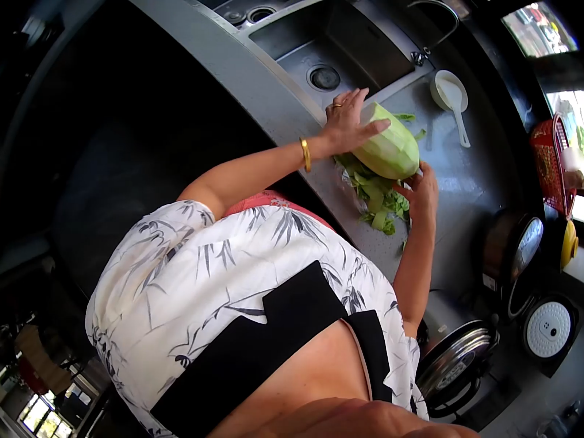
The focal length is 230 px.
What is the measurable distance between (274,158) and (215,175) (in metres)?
0.088

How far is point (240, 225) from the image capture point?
21.9 cm

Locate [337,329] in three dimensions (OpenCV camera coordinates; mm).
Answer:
(42, 98, 182)

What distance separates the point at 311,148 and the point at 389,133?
0.155 m

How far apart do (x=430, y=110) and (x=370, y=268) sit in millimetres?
473

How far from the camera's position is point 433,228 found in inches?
13.46

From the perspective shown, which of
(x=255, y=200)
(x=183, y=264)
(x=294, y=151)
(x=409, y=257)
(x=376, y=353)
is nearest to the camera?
(x=183, y=264)

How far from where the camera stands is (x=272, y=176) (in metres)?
0.333

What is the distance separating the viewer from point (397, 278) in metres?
0.382

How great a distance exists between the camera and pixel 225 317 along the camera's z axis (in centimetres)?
14.3

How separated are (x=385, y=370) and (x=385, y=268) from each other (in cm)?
36.6

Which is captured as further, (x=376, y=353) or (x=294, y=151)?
(x=294, y=151)

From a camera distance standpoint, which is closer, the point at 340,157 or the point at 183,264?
the point at 183,264

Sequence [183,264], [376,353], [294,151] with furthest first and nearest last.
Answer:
[294,151], [376,353], [183,264]

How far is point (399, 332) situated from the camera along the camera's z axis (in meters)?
0.227

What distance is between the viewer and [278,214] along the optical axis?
24.7 centimetres

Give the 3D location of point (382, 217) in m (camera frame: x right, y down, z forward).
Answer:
(0.204, -0.006, 0.482)

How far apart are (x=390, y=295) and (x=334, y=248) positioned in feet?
0.383

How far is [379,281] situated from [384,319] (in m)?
0.054

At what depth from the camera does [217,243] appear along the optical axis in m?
0.188

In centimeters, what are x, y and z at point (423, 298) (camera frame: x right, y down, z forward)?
(24.3, 14.1, 34.6)

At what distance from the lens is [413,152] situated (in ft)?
1.212

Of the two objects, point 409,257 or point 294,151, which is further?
point 409,257
